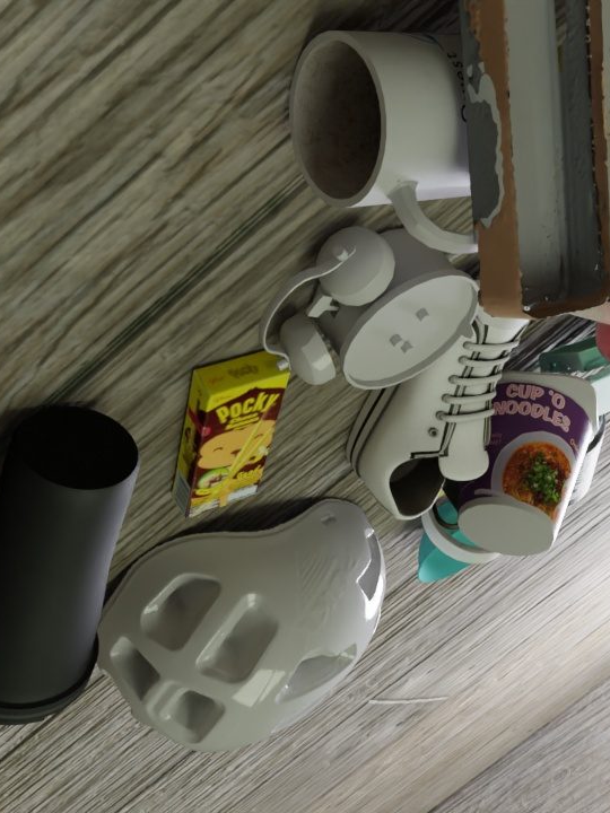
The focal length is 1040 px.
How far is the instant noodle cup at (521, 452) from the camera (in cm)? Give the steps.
Opposite edges: (557, 374), (485, 550)
Real span across the view: about 16.2 cm
Apparent span = sqrt((557 - 485)^2 + (550 - 374)^2) = 190 px
Depth = focal length * real span / apparent span = 1040 * 16.2 / 190 = 88.7 cm
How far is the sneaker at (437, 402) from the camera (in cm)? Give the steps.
Opposite edges: (348, 458), (527, 319)
Real span across the view: about 17.8 cm
Apparent span = sqrt((527 - 348)^2 + (458 - 319)^2) = 227 px
Depth = focal length * real span / apparent span = 1040 * 17.8 / 227 = 81.6 cm
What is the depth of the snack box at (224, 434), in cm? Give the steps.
Opposite edges: (244, 353), (213, 508)
Real span across the view: about 11.1 cm
Apparent span = sqrt((244 - 213)^2 + (508 - 353)^2) = 158 px
Depth = focal length * real span / apparent span = 1040 * 11.1 / 158 = 73.1 cm
